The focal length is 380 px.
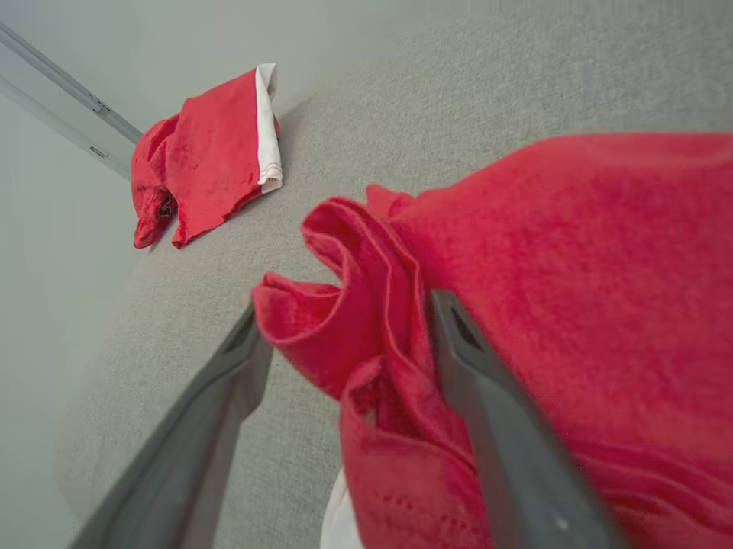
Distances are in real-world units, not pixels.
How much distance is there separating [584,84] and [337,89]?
22.7 cm

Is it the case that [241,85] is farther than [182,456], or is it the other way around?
[241,85]

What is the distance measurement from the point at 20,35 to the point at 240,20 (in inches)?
23.78

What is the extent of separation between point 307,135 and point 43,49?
1004 millimetres

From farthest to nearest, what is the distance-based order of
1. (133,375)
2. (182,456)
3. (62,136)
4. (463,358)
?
(62,136), (133,375), (463,358), (182,456)

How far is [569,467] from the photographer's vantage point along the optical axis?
0.064 m

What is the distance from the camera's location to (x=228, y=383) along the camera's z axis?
0.250 feet

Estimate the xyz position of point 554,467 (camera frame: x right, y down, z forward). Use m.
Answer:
(0.031, 0.032, 0.063)

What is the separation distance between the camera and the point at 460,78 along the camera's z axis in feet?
0.732

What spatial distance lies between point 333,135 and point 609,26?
176 mm

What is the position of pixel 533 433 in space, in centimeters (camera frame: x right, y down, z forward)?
(2.9, 2.8, 6.8)

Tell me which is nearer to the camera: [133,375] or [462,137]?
[462,137]

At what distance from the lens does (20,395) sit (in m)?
0.718

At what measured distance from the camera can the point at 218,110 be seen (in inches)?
12.66

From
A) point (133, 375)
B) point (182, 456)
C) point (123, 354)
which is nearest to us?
point (182, 456)

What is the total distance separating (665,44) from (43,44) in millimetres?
1217

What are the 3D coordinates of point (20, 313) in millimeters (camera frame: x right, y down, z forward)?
(-708, 80, 709)

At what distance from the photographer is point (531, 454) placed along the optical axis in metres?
0.066

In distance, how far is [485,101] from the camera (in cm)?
19.8

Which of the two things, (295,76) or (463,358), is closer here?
(463,358)

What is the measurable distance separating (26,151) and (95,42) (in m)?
0.306

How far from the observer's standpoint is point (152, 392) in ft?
0.892

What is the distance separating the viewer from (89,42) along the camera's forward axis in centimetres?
80.1
